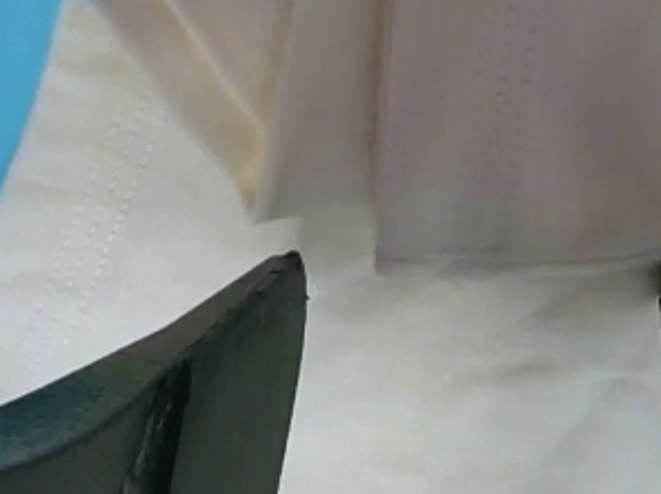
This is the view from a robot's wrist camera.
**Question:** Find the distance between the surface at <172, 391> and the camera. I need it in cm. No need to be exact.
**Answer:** 10 cm

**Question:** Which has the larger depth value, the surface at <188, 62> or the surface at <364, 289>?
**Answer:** the surface at <364, 289>

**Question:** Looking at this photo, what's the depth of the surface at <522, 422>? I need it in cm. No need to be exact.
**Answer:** 18 cm

